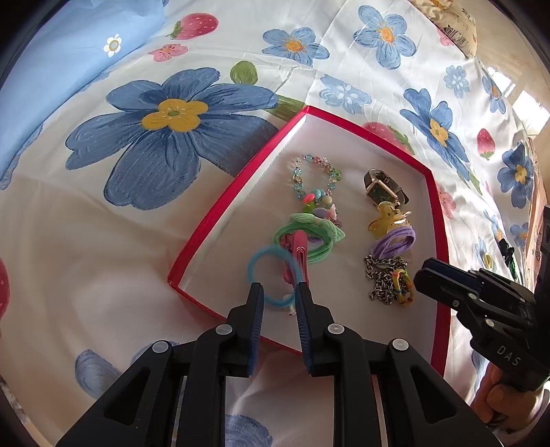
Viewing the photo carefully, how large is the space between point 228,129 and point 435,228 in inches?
10.48

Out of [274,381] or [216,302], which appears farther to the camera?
[216,302]

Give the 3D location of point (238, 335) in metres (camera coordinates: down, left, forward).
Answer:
(0.038, 0.016, 0.074)

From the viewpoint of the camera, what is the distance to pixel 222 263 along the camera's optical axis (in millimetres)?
148

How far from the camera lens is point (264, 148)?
0.189m

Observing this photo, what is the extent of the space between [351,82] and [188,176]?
0.412m

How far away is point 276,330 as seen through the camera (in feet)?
0.429

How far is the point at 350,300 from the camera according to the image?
0.507 feet

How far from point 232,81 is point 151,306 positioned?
1.080ft

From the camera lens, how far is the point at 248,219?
0.172m

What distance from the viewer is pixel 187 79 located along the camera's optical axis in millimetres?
241

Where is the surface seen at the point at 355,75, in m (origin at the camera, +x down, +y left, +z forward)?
(-0.363, -0.175, 0.356)

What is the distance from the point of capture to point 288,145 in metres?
0.234

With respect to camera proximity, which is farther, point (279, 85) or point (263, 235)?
point (279, 85)

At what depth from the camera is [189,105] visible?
0.713 ft

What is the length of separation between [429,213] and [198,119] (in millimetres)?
308
